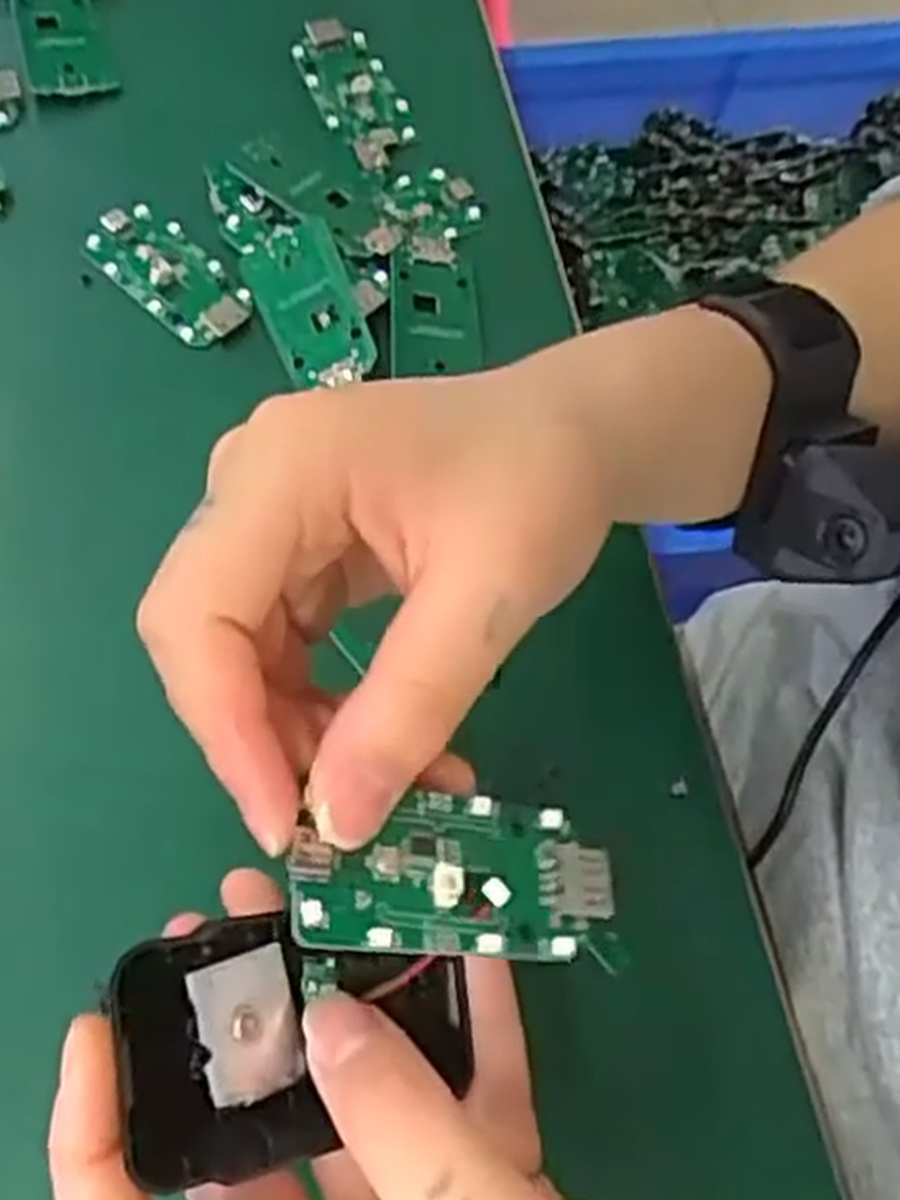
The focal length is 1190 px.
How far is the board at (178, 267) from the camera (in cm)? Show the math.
Edge pixels: (102, 214), (240, 331)
Real size ≈ 6.1 cm
Apparent size = √((240 − 102)² + (331 − 214)²) = 181 px
Depth = focal length × real size / apparent size = 1190 × 6.1 / 181 = 40.1 cm
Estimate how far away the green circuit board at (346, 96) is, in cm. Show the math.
Edge pixels: (305, 22), (392, 164)
Real size ≈ 6.2 cm
Apparent size = √((392 − 305)² + (164 − 22)²) = 167 px
Depth = focal length × real size / apparent size = 1190 × 6.2 / 167 = 44.2 cm
